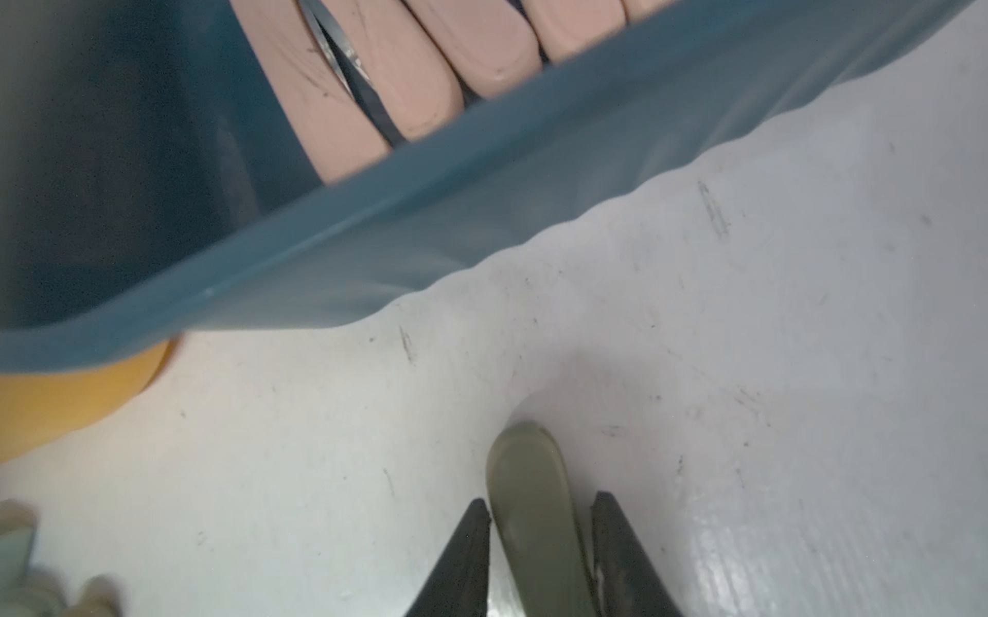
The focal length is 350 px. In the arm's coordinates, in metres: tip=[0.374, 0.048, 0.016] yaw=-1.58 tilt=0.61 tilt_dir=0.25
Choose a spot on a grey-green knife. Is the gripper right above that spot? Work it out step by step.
Grey-green knife: at (527, 459)
Spot straight below the gripper: (522, 515)
Offset right in the picture ~ 0.002 m
Offset up in the picture ~ 0.015 m
Picture right, in the arm's axes = (cos(yaw), sin(yaw)) = (cos(-1.58), sin(-1.58)) = (-0.009, -1.000)
Picture up, in the arm's axes = (-sin(yaw), cos(yaw)) = (1.000, -0.009)
Move = offset right * picture right + offset up * picture up = 0.002 * (-0.009, -1.000) + 0.015 * (1.000, -0.009) = (0.015, -0.002) m
Target = tip + move = (0.374, 0.048) + (0.015, -0.002) = (0.389, 0.046) m
Length of the move = sqrt(0.015**2 + (-0.002)**2) = 0.015 m
Lined up (within 0.02 m)? 0.015 < 0.02, so yes
